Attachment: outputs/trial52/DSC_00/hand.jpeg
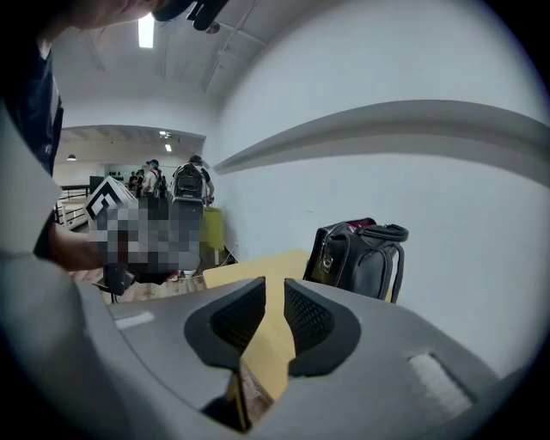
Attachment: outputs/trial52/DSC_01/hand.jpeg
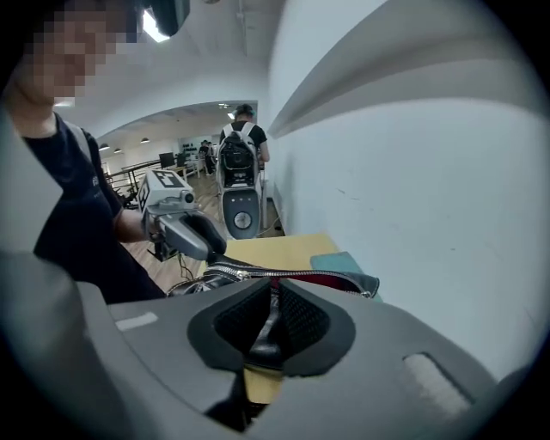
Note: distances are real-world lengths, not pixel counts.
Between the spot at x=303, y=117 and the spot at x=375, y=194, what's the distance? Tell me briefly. Close to 84.9 cm.
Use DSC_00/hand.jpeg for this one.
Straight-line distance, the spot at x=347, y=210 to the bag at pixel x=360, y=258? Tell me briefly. Close to 47.9 cm.
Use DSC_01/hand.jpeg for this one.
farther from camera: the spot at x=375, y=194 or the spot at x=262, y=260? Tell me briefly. Looks like the spot at x=262, y=260.
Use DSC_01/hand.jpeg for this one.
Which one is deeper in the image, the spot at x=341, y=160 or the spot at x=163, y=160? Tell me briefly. The spot at x=163, y=160 is further away.
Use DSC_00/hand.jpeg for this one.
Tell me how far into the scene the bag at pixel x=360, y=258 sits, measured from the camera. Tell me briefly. Maybe 19.2 cm.
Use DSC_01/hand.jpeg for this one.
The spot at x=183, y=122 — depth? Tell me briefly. Looks like 312.9 cm.
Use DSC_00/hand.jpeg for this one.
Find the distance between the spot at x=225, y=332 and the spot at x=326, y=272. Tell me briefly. That's roughly 21.2 cm.
